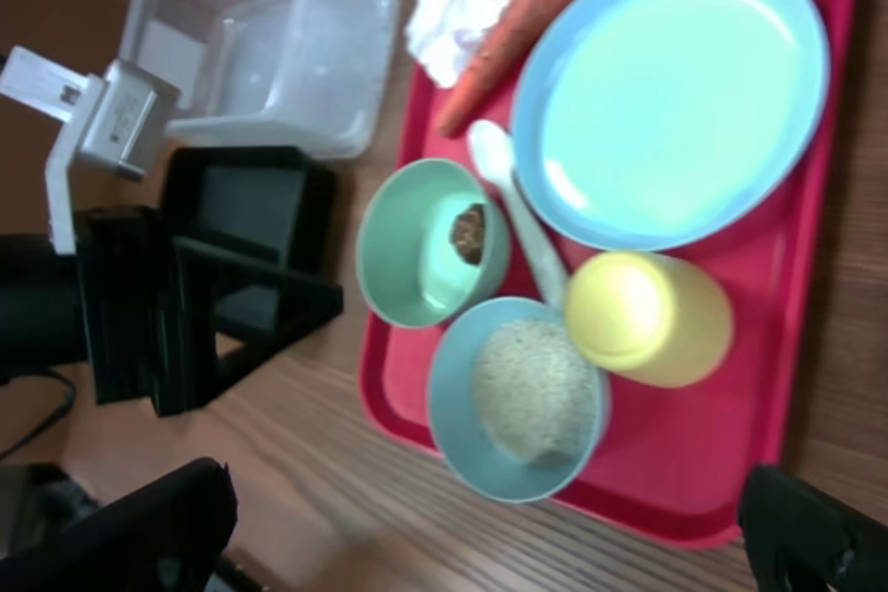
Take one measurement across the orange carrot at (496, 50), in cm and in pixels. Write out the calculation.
Real size ~ 2.8 cm
Opposite edges: (484, 40), (514, 66)
Size in the image = sqrt((514 - 484)**2 + (66 - 40)**2) = 40 px
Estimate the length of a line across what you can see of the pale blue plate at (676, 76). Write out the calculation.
Real size ~ 18.3 cm
Opposite edges: (512, 120), (816, 120)
Size in the image = 816 - 512 = 304 px
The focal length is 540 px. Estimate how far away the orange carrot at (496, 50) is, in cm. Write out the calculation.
Depth = focal length * real size / size in the image = 540 * 2.8 / 40 = 37.8 cm
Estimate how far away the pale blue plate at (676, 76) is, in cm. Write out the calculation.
Depth = focal length * real size / size in the image = 540 * 18.3 / 304 = 32.5 cm
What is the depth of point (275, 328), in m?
0.236
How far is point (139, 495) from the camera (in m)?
0.075
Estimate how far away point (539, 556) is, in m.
0.348
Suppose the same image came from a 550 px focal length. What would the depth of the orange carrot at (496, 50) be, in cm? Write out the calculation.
Depth = focal length * real size / size in the image = 550 * 2.8 / 40 = 38.5 cm
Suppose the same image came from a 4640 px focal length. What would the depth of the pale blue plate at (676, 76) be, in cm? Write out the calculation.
Depth = focal length * real size / size in the image = 4640 * 18.3 / 304 = 279.3 cm
